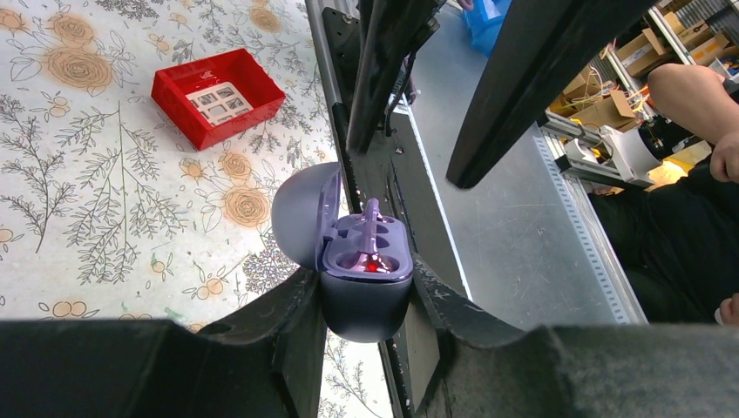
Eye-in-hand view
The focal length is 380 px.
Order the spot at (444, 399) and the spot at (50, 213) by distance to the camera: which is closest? spot at (444, 399)
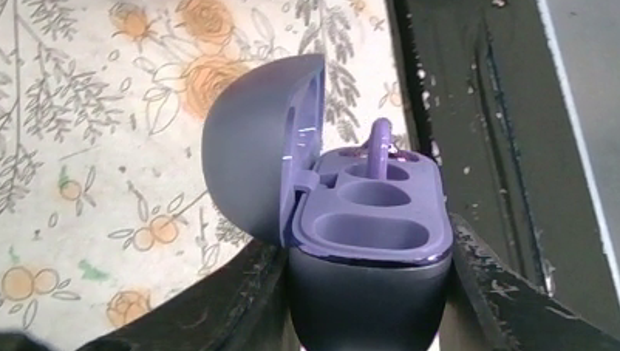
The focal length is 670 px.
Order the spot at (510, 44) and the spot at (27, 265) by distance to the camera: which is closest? spot at (27, 265)
